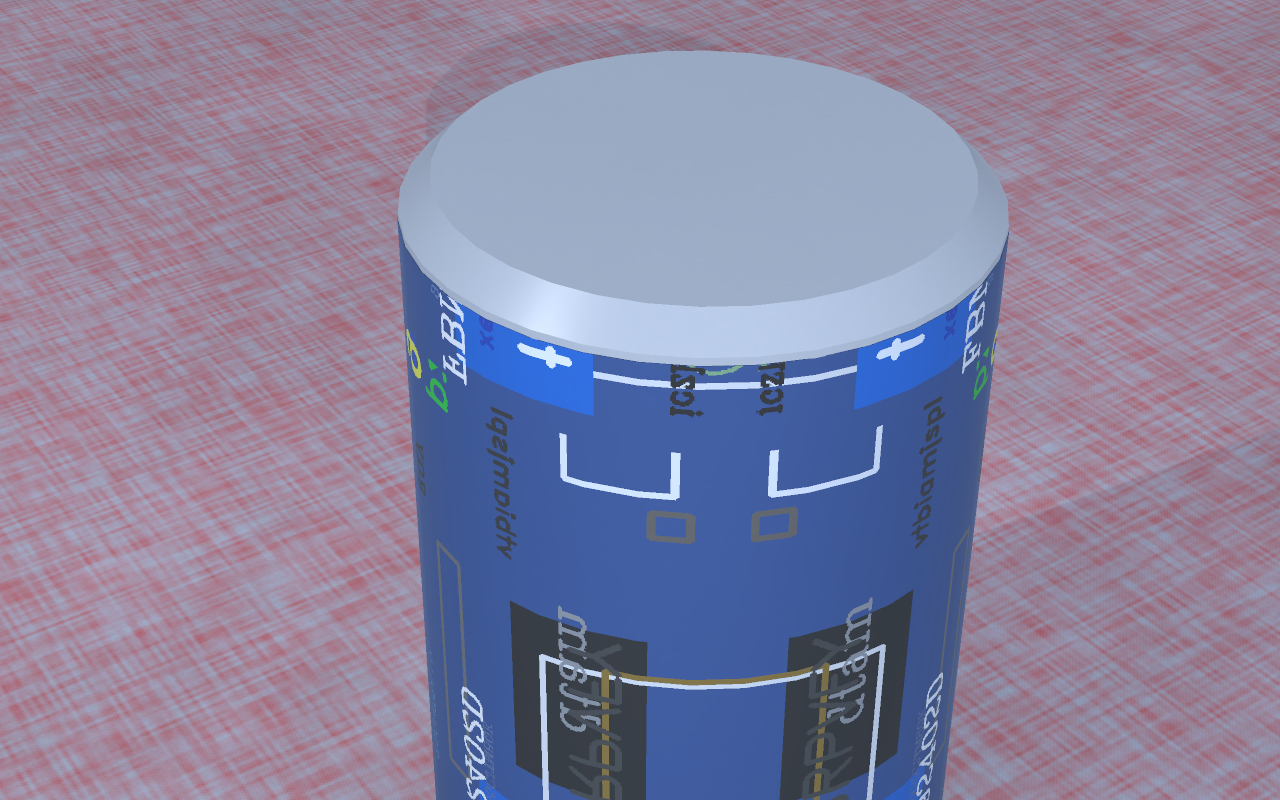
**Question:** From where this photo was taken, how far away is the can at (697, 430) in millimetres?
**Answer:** 231 mm

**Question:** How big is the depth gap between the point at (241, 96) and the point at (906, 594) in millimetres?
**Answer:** 264 mm

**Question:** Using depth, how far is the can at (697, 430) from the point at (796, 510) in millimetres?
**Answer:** 17 mm

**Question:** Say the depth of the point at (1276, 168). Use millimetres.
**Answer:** 492 mm

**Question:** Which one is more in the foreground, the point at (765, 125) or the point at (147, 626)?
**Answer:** the point at (765, 125)

